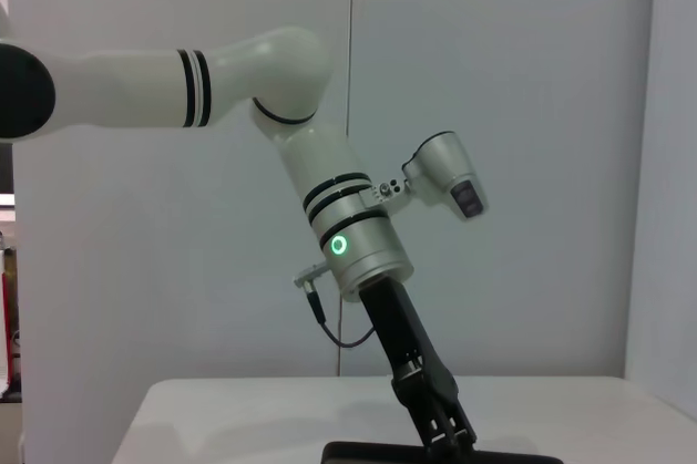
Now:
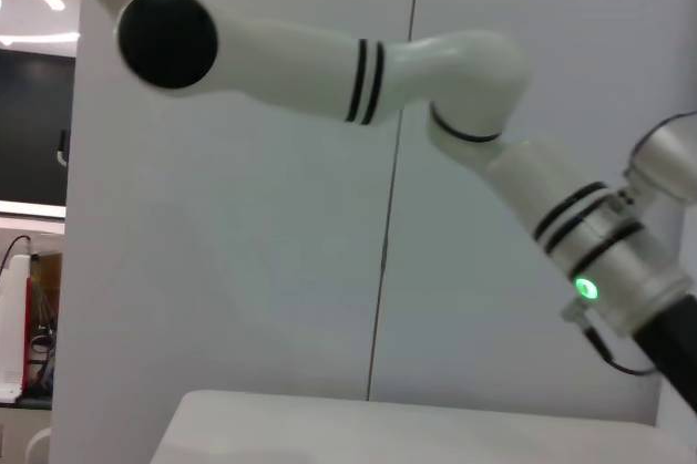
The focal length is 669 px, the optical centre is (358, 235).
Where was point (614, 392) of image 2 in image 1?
[582, 347]
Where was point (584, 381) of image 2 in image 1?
[552, 339]
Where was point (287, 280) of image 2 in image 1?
[248, 263]
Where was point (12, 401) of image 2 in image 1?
[0, 396]
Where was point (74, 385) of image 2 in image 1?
[42, 384]
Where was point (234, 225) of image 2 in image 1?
[189, 211]
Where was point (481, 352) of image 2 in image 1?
[448, 319]
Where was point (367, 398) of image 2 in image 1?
[338, 372]
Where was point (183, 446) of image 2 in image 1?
[149, 438]
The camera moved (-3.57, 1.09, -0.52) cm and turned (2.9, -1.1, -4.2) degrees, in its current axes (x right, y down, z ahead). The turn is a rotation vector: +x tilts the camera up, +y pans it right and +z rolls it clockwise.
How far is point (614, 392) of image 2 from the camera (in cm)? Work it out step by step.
In image 1: (582, 347)
Lens distortion: small
Without the rotation = (582, 347) rotated by (-2.9, 1.1, 4.2) degrees = (589, 400)
Parallax in x = 589 − 614 = -25 px
Pixels from centre = 589 − 358 = 231 px
Depth = (focal length × move right − pixels from centre × move ahead) ÷ parallax = (669 × (-3.57) − 231 × (-0.52)) ÷ (-25) = (-2388.33 − (-120.12)) ÷ (-25) = -2268.21 ÷ (-25) = 90.7 cm
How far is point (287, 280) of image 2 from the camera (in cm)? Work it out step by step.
In image 1: (248, 263)
Lens distortion: small
Without the rotation = (248, 263) rotated by (-2.9, 1.1, 4.2) degrees = (258, 289)
Parallax in x = 258 − 287 = -29 px
Pixels from centre = 258 − 358 = -100 px
Depth = (focal length × move right − pixels from centre × move ahead) ÷ parallax = (669 × (-3.57) − (-100) × (-0.52)) ÷ (-29) = (-2388.33 − 52) ÷ (-29) = -2440.33 ÷ (-29) = 84.1 cm
